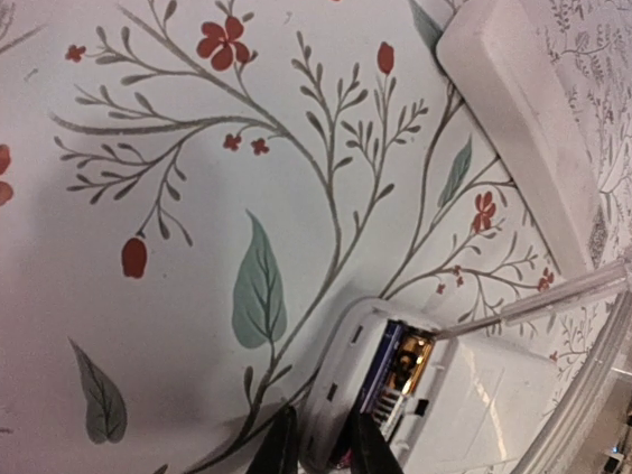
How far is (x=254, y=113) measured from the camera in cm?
8.2

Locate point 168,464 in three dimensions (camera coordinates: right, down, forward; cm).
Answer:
(-3.8, 5.8, 8.0)

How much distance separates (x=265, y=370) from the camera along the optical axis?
9.2cm

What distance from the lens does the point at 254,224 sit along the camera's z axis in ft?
0.280

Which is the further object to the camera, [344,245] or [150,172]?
[344,245]

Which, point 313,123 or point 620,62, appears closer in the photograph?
point 313,123

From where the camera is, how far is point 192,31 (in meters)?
0.071

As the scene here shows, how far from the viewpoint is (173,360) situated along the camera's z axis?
79mm

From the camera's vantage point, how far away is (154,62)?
0.224 ft

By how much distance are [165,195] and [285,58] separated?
4.2cm

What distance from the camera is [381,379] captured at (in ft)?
0.312

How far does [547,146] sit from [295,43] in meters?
0.091

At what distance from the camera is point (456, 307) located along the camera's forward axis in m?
0.128

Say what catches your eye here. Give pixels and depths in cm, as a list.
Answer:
- remote [461, 384]: 10.7 cm

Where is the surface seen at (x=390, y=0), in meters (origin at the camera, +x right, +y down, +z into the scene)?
(0.022, -0.070, 0.096)

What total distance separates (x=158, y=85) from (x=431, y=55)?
83 mm

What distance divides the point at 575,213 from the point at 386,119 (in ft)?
0.316

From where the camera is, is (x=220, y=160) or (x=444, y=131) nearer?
(x=220, y=160)
